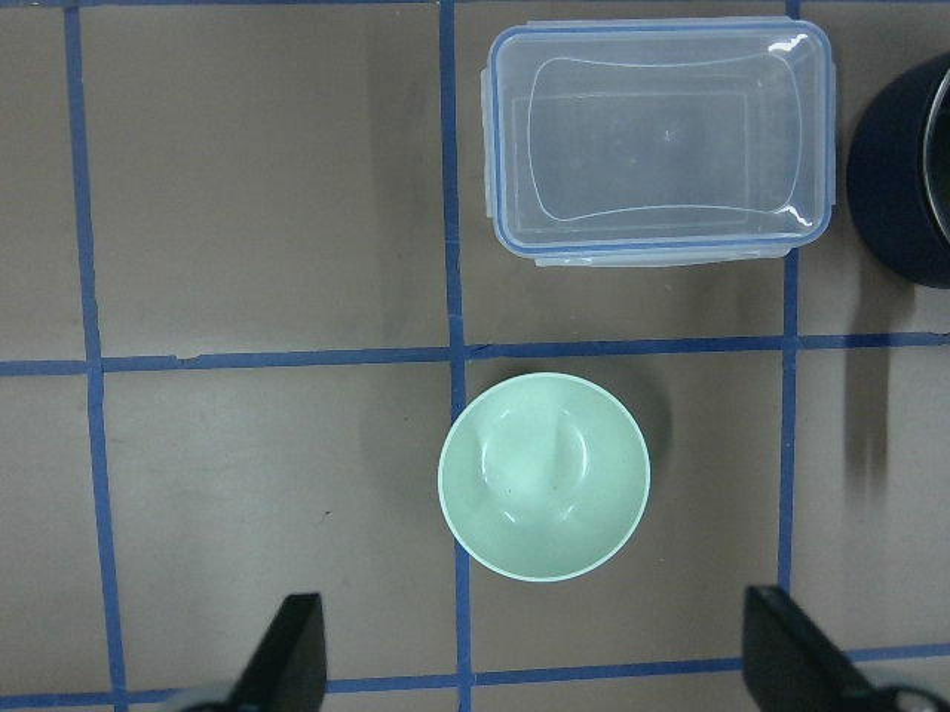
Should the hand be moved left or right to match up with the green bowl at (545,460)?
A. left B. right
B
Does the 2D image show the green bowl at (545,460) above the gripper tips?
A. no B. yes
B
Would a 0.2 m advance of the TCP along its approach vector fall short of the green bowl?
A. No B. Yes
B
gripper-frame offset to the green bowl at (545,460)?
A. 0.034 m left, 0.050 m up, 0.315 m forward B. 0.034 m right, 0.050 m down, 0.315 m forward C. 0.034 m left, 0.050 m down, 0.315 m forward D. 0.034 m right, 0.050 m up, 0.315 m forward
B
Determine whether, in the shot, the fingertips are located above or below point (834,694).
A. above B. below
A
